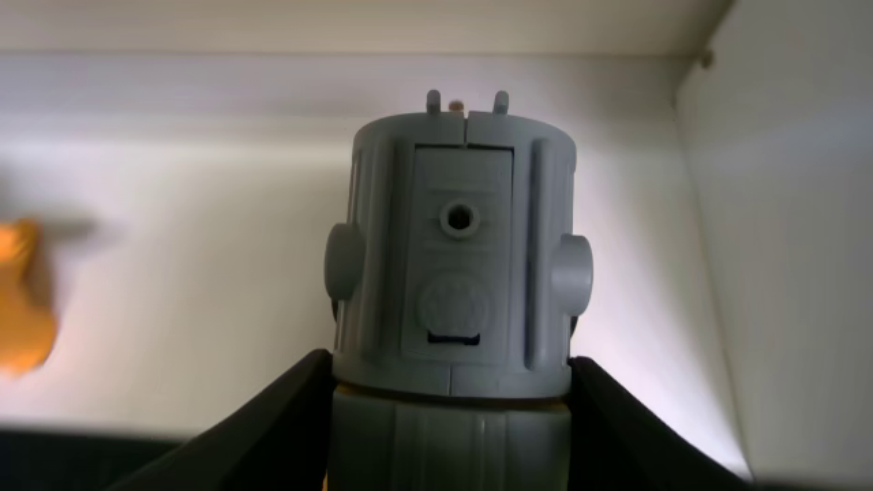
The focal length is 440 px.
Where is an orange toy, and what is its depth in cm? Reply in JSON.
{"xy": [29, 326], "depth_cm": 17.7}
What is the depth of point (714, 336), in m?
0.17
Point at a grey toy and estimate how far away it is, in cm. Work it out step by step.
Location: (459, 266)
Opposite edges: (328, 290), (590, 289)
Size in the image = √((590 - 328)² + (290 - 289)²) = 262 px
Real size ≈ 4.8 cm
Depth = focal length · real size / size in the image = 440 · 4.8 / 262 = 8.1 cm
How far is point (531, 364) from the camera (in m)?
0.07
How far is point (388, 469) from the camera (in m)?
0.07
